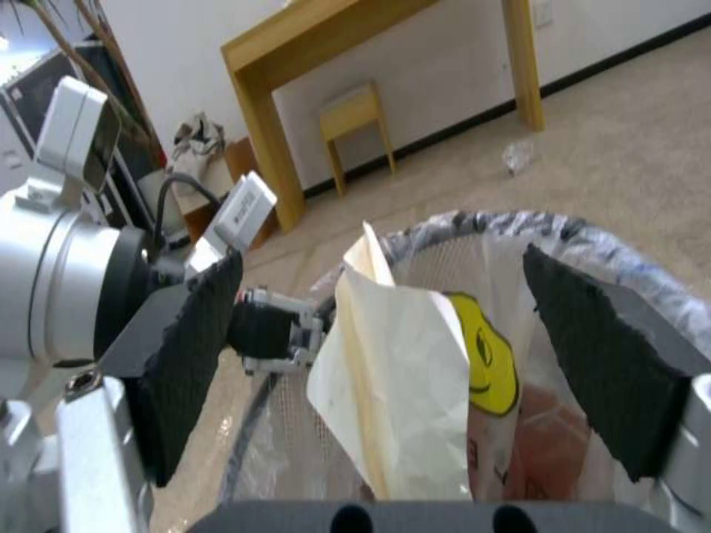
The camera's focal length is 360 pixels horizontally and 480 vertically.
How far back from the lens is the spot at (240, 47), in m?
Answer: 1.73m
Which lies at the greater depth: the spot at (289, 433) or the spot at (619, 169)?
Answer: the spot at (619, 169)
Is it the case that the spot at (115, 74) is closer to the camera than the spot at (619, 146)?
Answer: no
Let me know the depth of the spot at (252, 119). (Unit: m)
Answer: 1.88m
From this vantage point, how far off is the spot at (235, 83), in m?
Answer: 1.80m
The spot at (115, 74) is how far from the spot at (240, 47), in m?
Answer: 1.72m
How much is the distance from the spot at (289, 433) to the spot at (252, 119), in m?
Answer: 1.84m
